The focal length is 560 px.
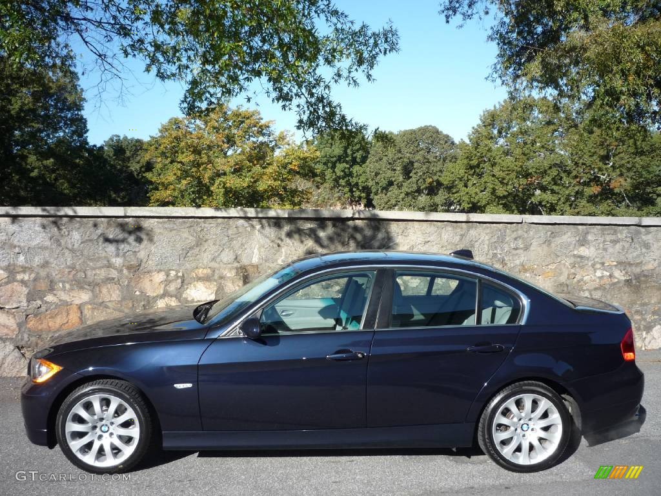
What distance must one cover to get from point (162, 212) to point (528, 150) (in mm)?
40583

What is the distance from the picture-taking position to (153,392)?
3766 millimetres

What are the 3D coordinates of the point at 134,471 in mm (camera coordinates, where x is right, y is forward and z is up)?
(-1336, 3850, -1526)

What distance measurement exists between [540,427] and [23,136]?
1104 inches

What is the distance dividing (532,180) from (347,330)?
41.7 m

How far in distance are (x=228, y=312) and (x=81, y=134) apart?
1173 inches

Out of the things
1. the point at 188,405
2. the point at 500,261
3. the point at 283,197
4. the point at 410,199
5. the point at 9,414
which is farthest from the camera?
the point at 410,199

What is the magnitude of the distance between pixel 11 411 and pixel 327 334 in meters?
3.28

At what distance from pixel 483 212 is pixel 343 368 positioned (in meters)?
44.9

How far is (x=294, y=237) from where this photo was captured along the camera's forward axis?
7109 mm

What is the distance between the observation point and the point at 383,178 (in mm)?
61750

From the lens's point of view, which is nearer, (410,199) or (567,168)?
(567,168)

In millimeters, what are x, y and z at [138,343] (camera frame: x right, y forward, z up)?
(-1324, 3891, -661)

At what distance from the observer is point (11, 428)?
185 inches

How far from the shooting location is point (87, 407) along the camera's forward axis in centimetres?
381

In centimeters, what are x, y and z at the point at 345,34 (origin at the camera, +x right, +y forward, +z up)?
(25, 970, 367)

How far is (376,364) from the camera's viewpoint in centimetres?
383

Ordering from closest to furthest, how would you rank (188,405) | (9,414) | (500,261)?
(188,405), (9,414), (500,261)

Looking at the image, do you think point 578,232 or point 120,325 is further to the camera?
point 578,232

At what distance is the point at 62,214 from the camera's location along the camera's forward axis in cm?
641

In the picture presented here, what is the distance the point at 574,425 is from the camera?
4082mm

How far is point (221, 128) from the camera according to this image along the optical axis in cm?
3506

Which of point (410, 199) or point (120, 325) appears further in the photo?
point (410, 199)
